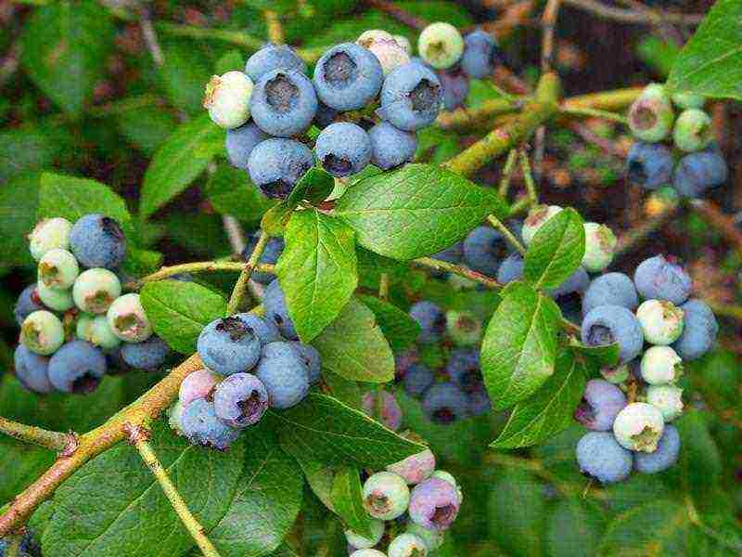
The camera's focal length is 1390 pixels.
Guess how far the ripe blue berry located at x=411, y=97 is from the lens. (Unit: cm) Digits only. 28.8
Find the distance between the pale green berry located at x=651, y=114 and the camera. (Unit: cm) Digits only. 37.7
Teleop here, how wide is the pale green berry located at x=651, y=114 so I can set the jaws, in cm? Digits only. 1.3
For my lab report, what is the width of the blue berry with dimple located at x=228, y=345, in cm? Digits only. 1.2
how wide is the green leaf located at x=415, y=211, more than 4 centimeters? Nope
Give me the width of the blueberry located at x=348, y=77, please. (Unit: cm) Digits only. 1.4
